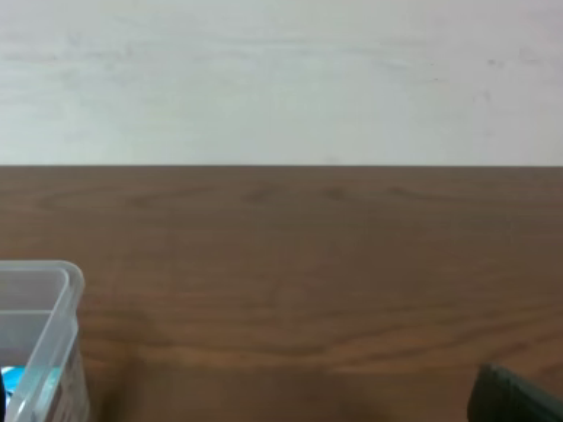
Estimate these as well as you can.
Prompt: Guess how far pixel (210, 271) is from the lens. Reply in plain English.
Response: Maybe 0.416 metres.

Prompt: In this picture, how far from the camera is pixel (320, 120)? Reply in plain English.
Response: It's about 0.589 metres away.

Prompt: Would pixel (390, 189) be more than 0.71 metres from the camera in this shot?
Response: no

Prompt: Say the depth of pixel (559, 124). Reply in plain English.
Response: Estimated at 0.606 metres.

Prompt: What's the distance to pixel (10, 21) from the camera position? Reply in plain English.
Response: About 0.517 metres from the camera.

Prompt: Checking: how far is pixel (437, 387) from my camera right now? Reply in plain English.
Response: The camera is 0.314 metres from pixel (437, 387).

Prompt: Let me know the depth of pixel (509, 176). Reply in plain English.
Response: It's roughly 0.611 metres from the lens.

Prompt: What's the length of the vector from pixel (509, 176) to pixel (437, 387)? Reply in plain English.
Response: 0.381 metres or so.

